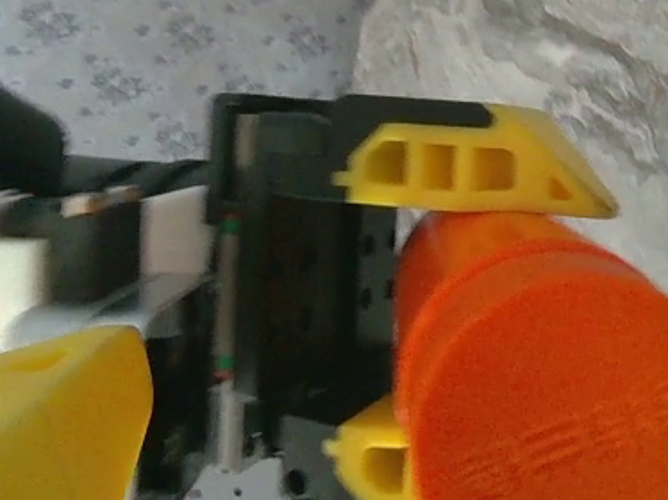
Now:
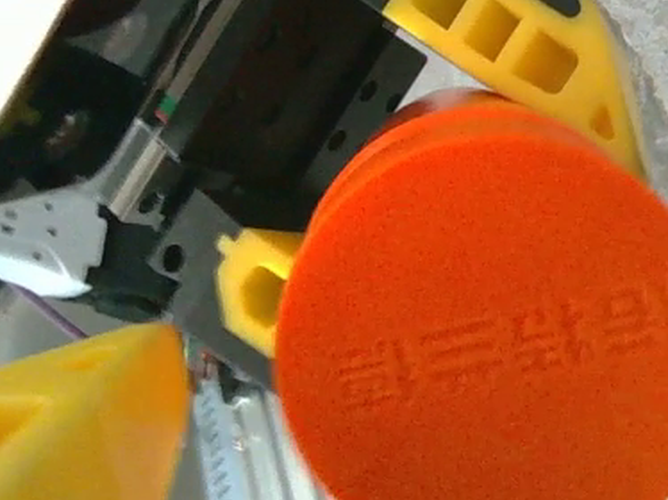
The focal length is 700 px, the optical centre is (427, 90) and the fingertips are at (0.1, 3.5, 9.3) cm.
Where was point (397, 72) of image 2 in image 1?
[382, 218]
